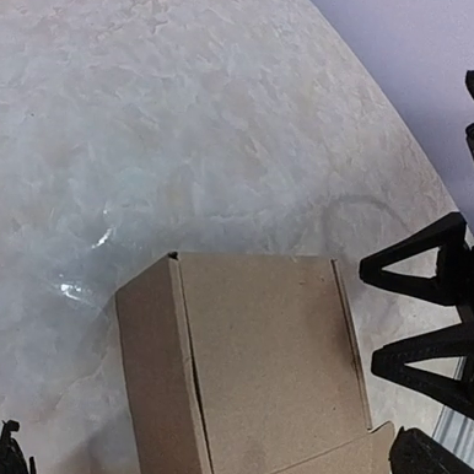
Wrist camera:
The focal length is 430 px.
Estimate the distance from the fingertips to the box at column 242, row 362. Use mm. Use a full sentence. The box at column 242, row 362 is located 89 mm from the end effector's fingertips.
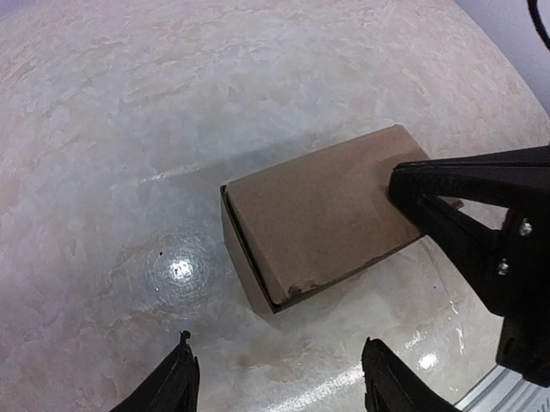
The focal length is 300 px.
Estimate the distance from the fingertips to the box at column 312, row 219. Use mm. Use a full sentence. The box at column 312, row 219 is located 59 mm from the end effector's fingertips.
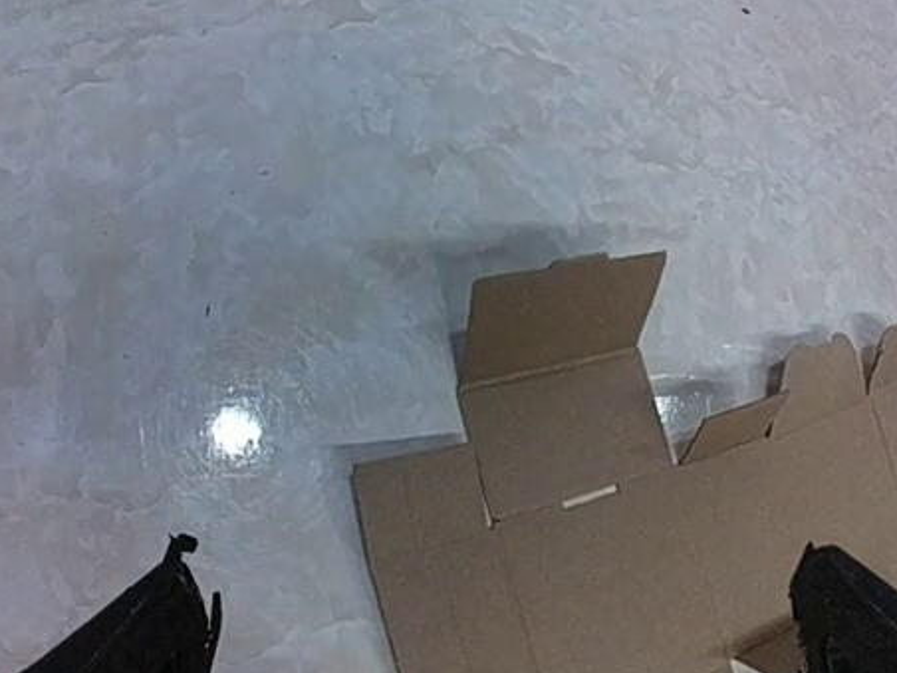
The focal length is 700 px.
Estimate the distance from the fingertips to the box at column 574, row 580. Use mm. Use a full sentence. The box at column 574, row 580 is located 222 mm from the end effector's fingertips.
